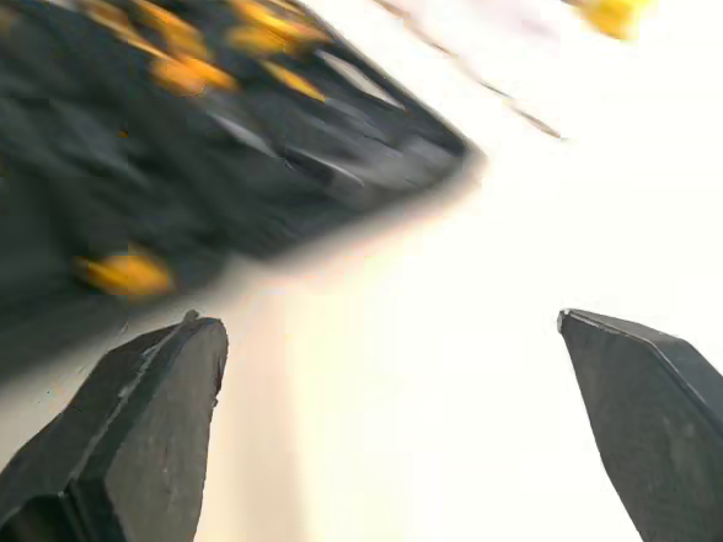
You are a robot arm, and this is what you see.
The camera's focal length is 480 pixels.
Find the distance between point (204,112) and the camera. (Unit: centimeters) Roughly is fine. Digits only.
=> 27
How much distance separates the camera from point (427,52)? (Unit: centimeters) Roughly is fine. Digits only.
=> 48
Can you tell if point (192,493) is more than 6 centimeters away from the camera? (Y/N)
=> Y.
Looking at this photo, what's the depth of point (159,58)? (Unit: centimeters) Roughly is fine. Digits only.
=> 29
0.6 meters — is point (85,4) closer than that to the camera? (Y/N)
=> Y.
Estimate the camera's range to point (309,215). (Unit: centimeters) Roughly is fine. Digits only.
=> 24
